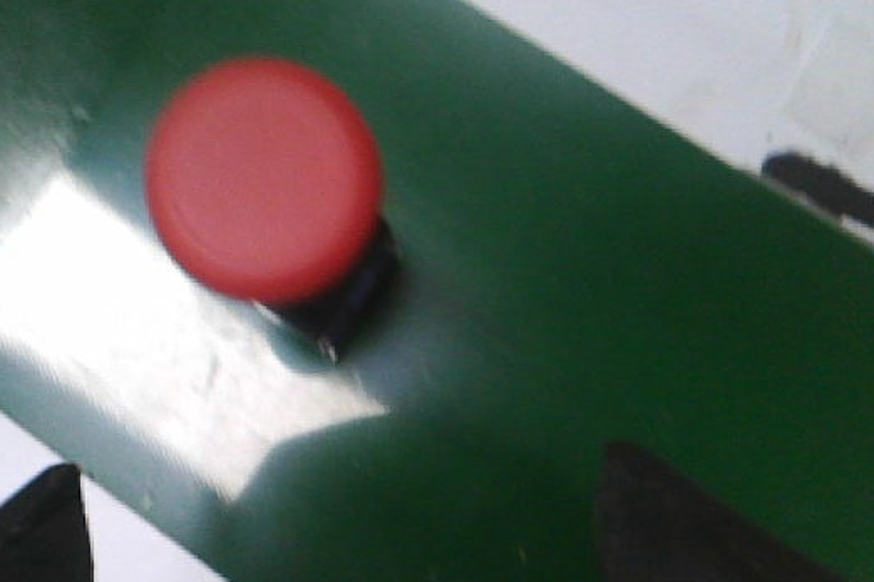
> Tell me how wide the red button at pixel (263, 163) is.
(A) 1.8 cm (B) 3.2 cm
(B)
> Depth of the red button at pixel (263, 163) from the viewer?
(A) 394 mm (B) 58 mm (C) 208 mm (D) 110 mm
(D)
